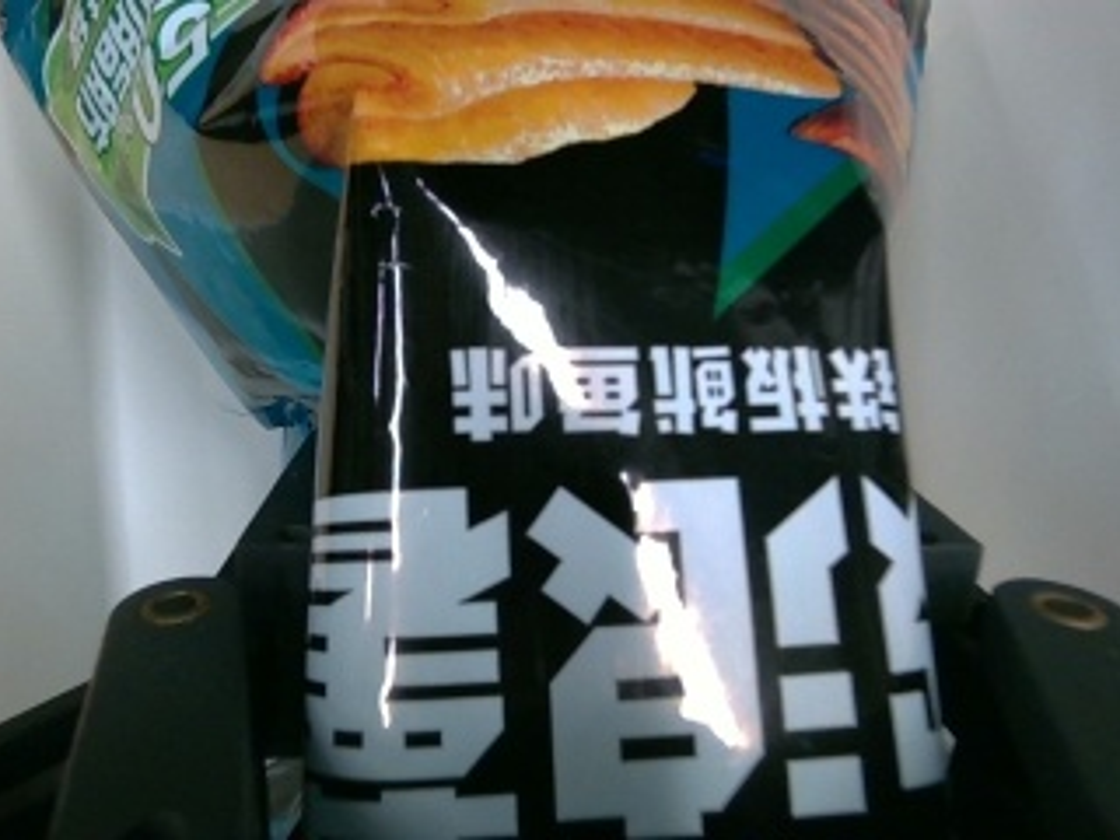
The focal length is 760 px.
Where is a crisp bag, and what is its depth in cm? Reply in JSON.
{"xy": [621, 638], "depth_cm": 6.2}
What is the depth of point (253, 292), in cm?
9.6
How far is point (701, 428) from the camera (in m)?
0.064
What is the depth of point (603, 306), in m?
0.065
